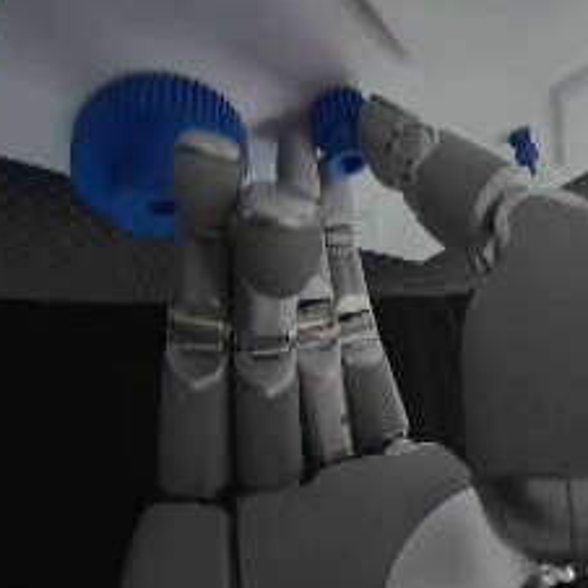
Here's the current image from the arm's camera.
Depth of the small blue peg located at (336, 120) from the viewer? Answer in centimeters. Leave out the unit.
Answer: 11.2
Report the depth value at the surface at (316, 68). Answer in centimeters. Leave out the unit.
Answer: 10.5
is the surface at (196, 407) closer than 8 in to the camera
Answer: Yes
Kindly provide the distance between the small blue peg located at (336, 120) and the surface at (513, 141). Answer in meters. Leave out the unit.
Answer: 0.114
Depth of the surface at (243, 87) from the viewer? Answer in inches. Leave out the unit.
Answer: 4.2
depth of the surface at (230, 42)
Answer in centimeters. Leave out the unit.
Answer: 9.1
